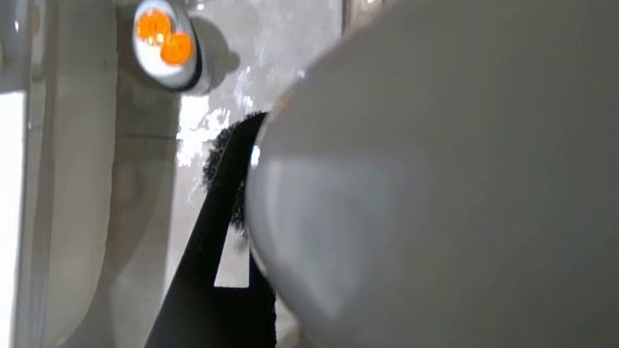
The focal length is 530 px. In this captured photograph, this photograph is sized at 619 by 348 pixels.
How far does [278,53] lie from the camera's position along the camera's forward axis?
735 mm

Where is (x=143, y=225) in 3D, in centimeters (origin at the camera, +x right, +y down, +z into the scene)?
(-23.7, 7.3, 72.8)

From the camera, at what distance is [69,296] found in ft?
2.280

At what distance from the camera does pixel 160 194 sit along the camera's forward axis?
0.729 m

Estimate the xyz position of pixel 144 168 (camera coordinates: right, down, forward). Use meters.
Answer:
(-0.235, -0.008, 0.724)

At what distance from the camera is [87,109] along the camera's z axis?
0.642 metres

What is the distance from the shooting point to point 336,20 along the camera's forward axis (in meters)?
0.740

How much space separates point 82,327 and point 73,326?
0.038ft

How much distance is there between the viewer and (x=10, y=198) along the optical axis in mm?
303

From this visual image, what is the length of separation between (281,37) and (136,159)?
0.267 m

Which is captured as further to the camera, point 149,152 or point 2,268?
point 149,152

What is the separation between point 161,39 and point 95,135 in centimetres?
27.0

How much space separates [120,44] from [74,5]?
0.120 meters

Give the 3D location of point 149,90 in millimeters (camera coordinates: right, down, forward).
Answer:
(-226, -118, 719)

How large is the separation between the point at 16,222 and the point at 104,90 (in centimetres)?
41.2

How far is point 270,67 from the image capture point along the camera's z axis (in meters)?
0.735

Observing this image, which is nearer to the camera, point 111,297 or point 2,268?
point 2,268

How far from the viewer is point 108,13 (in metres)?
0.687

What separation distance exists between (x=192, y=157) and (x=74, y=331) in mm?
301

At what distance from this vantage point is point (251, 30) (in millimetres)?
730
